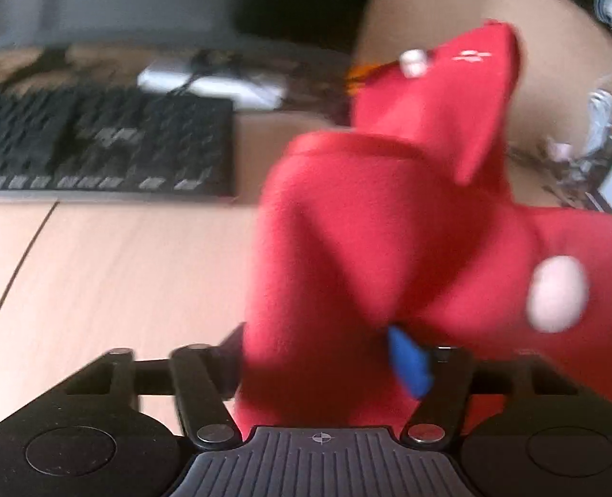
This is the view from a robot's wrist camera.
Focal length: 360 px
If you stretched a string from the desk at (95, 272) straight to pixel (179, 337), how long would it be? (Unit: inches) ~2.7 in
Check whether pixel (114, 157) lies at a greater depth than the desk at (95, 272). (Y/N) Y
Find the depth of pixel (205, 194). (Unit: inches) ~9.6 in
